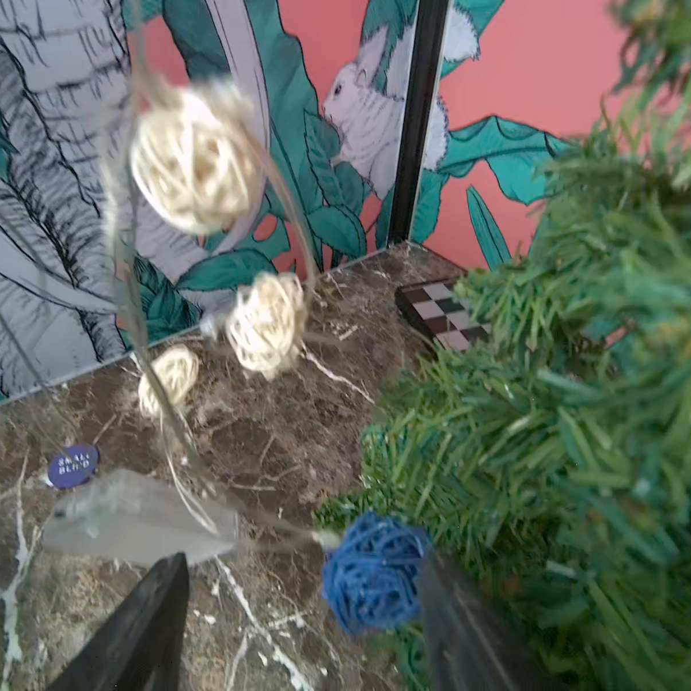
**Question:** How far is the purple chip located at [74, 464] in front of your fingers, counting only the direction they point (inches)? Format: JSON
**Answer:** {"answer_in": 9.6}

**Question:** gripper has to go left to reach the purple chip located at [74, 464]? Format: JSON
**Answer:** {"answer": true}

